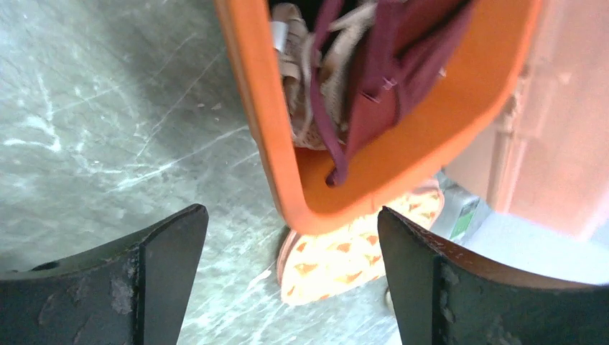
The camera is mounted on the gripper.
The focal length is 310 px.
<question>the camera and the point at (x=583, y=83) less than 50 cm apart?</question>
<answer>Yes</answer>
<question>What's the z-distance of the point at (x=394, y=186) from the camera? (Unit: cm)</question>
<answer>Approx. 23.8 cm</answer>
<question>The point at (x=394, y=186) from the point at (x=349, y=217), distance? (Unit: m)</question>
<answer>Approx. 0.046 m</answer>
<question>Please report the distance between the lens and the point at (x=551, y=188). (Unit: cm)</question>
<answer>Approx. 38.1 cm</answer>
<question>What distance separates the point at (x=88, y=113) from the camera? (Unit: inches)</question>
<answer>Approx. 7.5 in</answer>
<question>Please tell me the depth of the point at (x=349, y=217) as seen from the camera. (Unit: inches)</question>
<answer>Approx. 8.7 in</answer>
